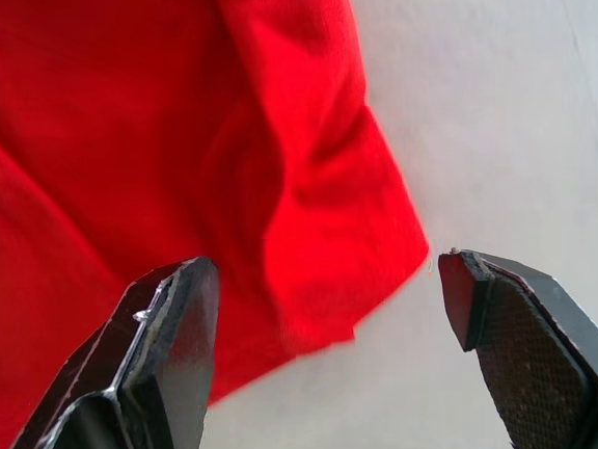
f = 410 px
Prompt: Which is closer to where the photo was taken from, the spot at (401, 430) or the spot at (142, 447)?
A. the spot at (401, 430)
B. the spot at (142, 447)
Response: B

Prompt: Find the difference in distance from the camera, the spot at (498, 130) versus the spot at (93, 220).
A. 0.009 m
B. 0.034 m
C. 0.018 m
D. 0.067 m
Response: B

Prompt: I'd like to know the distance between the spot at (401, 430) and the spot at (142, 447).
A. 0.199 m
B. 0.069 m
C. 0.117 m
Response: C

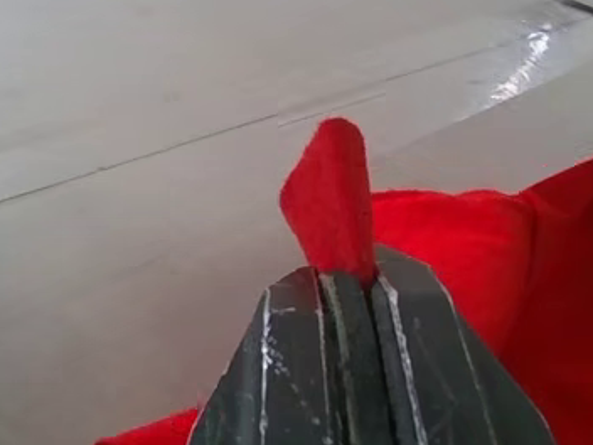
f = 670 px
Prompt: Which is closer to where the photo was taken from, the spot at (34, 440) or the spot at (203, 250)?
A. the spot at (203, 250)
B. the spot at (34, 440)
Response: B

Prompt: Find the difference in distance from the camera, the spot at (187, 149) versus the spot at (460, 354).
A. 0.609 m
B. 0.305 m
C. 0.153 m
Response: C

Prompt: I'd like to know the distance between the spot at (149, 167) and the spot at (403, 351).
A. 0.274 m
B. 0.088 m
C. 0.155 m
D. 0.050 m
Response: C

